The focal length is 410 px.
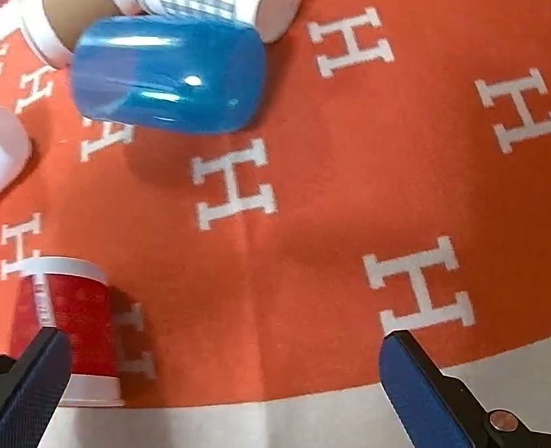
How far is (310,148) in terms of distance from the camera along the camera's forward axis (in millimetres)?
226

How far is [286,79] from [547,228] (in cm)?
17.4

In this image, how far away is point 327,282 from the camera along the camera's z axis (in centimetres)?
20.7

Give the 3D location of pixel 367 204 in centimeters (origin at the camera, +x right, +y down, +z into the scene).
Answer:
(4.8, -1.0, 21.1)

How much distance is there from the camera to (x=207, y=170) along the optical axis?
240 mm

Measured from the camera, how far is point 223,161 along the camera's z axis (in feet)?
0.783

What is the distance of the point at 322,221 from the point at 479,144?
0.319 ft

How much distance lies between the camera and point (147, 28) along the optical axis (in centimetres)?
20.5

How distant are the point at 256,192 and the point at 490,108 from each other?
144 mm

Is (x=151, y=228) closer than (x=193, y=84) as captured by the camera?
No

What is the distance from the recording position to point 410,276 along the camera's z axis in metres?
0.196

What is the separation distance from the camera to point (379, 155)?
0.215 meters

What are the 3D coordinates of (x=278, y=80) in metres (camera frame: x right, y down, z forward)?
(0.003, -0.088, 0.242)

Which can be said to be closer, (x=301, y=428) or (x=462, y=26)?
(x=301, y=428)

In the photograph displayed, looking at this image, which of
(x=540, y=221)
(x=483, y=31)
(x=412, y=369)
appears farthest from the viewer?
(x=483, y=31)

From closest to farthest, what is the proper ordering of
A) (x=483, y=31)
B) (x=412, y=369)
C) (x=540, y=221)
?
(x=412, y=369), (x=540, y=221), (x=483, y=31)

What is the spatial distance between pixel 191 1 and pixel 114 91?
73mm

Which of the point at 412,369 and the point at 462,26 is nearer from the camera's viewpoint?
the point at 412,369

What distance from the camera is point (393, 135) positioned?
8.49 inches

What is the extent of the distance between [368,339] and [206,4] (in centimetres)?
20.5

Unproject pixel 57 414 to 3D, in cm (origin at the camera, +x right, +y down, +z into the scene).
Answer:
(-14.3, 13.1, 22.8)

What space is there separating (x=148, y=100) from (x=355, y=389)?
7.32 inches

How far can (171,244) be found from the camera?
235mm
